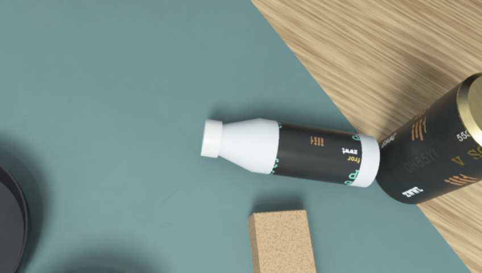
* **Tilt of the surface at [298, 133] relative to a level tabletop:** 17°
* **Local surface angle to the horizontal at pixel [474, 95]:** 0°
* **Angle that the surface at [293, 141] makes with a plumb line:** 84°
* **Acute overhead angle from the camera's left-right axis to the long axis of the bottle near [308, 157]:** 5°
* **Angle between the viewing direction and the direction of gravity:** 25°
